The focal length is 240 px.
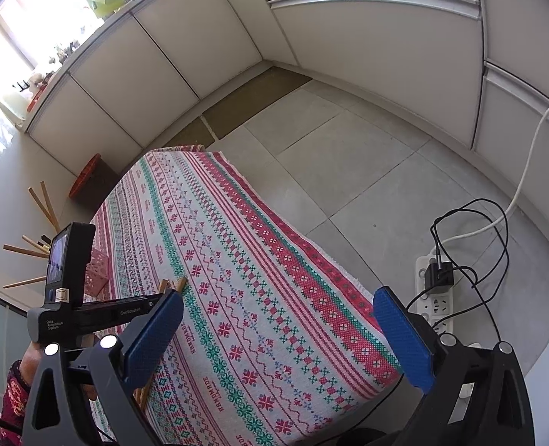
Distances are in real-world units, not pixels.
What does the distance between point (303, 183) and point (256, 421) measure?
0.555 metres

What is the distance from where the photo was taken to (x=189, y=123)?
1.170 meters

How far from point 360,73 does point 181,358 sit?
0.751m

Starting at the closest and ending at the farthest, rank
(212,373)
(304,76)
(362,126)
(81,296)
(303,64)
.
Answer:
(81,296) < (212,373) < (362,126) < (303,64) < (304,76)

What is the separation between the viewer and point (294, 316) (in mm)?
197

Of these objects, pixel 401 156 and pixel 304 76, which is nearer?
pixel 401 156

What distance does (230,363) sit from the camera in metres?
0.199

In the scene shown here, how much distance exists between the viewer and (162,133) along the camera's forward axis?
1.131m

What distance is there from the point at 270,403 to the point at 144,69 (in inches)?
50.21

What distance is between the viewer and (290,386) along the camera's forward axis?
16.6cm

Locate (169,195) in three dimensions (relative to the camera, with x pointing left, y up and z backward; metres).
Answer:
(0.185, 0.048, -0.389)

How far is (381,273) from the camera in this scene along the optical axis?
42.6cm

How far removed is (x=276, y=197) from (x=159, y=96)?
2.892 feet

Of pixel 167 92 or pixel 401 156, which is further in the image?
pixel 167 92

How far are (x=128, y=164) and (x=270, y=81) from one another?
891 millimetres

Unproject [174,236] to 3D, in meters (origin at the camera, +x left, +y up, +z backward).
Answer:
(0.148, -0.019, -0.328)

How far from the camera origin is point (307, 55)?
0.699 m

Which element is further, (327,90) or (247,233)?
(327,90)

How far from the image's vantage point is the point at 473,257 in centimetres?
34.4

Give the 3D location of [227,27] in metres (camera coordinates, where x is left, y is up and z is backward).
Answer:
(0.235, 0.967, -0.860)

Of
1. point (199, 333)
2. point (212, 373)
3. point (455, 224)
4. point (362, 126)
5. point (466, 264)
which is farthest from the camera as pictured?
point (362, 126)

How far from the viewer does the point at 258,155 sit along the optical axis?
76.6 centimetres

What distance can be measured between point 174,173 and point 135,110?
2.852ft
